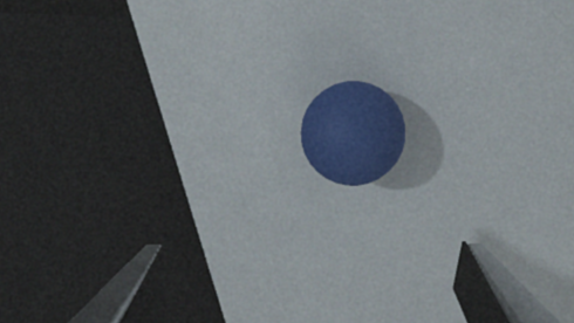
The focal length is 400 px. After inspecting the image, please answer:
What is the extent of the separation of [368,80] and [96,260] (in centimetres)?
61.6

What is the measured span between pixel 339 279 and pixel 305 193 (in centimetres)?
8.0

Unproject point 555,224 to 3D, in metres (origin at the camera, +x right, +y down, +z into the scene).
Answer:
(0.190, 0.044, 0.268)

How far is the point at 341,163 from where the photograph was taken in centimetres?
23.0

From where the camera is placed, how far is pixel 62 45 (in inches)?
27.60

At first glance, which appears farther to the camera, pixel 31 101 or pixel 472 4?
pixel 31 101

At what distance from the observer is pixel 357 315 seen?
0.338 metres

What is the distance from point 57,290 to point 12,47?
363 mm

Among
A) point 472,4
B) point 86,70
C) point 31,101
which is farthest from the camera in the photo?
point 86,70

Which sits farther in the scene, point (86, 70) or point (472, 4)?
point (86, 70)

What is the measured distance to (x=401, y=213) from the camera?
0.298 meters

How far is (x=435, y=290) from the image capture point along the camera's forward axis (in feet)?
1.019

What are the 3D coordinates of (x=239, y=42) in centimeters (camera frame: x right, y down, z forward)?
(-3.3, -8.5, 29.3)

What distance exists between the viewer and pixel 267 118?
0.305m

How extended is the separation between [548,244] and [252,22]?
0.864 ft

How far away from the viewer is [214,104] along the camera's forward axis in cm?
31.4

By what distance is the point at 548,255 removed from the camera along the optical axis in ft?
0.907
